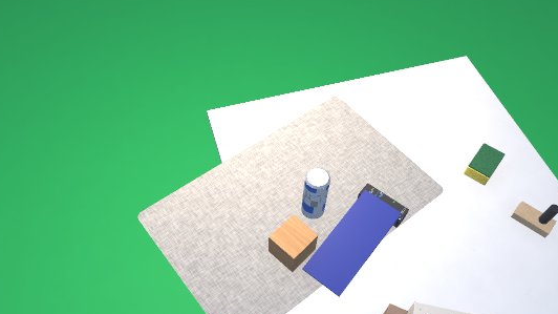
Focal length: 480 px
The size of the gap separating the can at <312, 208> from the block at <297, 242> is 4 cm.
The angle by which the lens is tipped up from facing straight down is 37°.
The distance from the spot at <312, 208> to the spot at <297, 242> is 10 cm.
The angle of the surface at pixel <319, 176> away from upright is 90°.
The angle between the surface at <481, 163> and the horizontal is 0°.
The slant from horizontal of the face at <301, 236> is 0°.
